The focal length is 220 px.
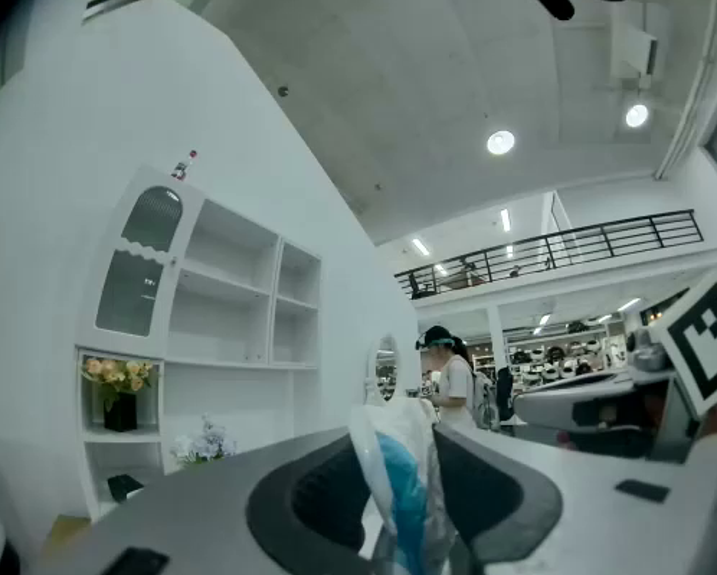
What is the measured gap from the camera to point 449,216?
4.92 m

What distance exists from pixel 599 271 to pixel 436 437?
16.335ft

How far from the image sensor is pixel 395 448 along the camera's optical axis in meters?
0.08

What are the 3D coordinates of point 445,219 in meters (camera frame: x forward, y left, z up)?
(4.993, -2.097, 1.729)

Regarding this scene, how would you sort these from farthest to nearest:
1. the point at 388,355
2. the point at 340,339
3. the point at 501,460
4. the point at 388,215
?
the point at 388,215 > the point at 388,355 > the point at 340,339 > the point at 501,460

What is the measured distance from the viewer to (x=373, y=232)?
603.4 centimetres

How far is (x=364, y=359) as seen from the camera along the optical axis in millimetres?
1776

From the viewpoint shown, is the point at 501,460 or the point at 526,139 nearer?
the point at 501,460

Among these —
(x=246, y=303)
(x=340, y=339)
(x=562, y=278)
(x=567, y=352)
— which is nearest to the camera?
(x=246, y=303)

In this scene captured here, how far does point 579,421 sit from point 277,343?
129.2cm

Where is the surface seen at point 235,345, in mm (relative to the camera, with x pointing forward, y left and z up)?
(1004, 616, -268)

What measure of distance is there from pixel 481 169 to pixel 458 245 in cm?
218.7

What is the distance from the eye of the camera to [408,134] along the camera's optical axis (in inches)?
162.23

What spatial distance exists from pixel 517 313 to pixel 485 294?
980 millimetres

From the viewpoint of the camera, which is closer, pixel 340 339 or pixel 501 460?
pixel 501 460

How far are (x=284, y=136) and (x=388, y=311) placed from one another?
6.182ft

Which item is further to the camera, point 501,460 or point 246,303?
point 246,303

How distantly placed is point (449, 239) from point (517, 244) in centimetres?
212.3

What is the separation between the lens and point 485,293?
382.8 cm

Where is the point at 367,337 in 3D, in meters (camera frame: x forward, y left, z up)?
(1.881, -0.077, -0.447)

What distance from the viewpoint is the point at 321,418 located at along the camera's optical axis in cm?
99.7

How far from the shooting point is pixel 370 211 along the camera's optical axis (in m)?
5.88

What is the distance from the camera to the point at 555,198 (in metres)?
3.82
